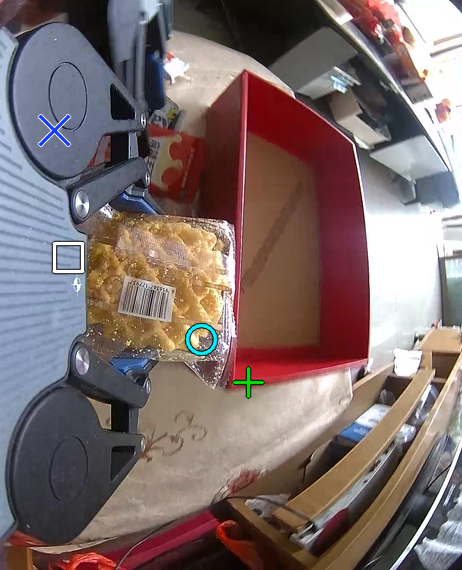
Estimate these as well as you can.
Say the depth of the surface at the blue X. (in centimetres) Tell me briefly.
About 4.1 centimeters from the camera.
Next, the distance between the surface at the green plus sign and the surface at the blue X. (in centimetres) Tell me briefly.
Roughly 16.7 centimeters.
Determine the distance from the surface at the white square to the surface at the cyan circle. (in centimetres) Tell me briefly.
Estimated: 8.0 centimeters.
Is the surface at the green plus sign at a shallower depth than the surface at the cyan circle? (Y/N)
N
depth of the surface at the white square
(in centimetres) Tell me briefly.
It's about 5.2 centimeters away.
